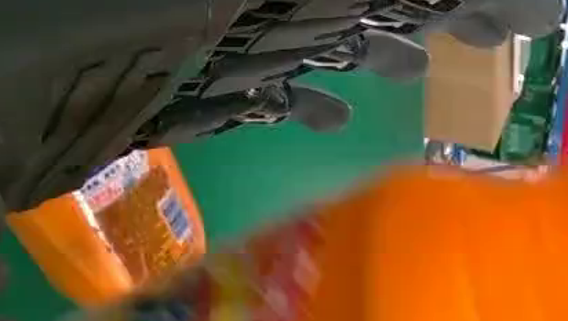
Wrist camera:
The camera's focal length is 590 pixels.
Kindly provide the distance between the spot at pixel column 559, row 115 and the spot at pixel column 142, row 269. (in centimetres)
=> ~259.0 centimeters
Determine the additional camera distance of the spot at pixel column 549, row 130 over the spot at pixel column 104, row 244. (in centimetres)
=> ~230.0 centimeters
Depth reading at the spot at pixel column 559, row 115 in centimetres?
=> ~254.5 centimeters
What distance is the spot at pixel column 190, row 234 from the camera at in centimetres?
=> ~37.2 centimeters
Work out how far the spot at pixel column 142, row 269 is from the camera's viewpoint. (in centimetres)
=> ~33.7 centimeters
